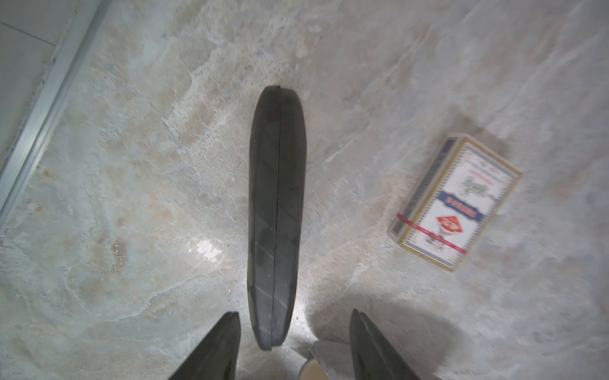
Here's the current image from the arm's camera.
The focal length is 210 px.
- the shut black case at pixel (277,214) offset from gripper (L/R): 1.1 cm left
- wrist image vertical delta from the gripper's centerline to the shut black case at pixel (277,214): 2.1 cm up
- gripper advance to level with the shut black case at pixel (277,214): 5.0 cm
